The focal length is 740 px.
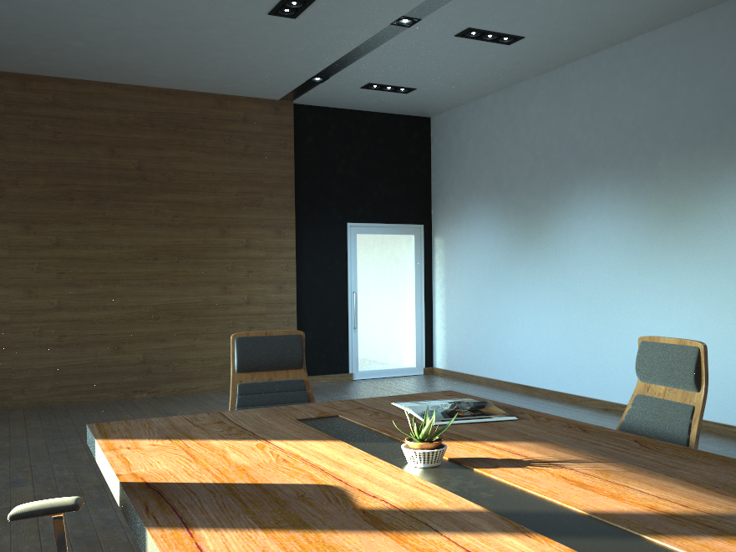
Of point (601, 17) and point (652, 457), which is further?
point (601, 17)

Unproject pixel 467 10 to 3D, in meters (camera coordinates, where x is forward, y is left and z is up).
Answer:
(6.49, -0.87, 2.31)

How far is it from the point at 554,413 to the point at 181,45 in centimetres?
523

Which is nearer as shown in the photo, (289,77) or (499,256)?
(289,77)

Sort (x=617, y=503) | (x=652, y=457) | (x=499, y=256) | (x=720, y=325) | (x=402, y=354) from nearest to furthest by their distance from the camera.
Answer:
(x=617, y=503) < (x=652, y=457) < (x=720, y=325) < (x=499, y=256) < (x=402, y=354)

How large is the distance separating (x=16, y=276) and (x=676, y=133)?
7.02 meters

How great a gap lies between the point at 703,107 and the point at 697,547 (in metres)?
5.82

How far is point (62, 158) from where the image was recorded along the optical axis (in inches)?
335

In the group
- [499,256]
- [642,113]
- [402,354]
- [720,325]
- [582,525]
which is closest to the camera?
[582,525]

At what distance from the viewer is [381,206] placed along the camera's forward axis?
34.1 ft

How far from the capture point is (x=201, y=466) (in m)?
2.35

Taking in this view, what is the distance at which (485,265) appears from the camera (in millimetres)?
9526

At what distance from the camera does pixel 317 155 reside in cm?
997

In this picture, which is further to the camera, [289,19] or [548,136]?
[548,136]

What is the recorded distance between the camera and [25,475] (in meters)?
5.35

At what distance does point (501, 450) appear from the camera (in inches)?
98.2

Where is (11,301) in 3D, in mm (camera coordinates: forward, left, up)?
(8260, 3941, -280)

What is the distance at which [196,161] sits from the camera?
918 centimetres

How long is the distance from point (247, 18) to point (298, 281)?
3.95 m

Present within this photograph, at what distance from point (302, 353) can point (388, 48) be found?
4569 mm

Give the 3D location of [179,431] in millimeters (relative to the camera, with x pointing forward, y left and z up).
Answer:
(2909, 742, -612)

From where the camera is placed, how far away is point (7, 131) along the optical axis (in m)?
8.28

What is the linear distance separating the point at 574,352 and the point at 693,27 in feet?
11.3
